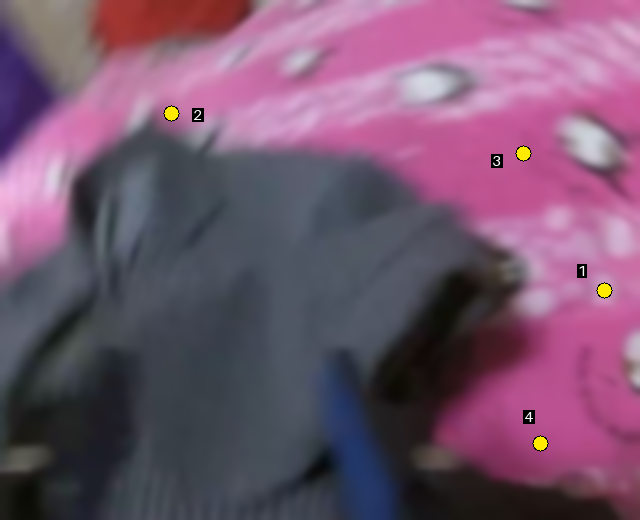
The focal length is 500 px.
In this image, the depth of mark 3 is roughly 10.6 inches.
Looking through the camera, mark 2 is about 18.2 inches away.
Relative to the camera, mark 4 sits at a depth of 7.8 inches.
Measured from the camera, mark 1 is 8.6 inches away.
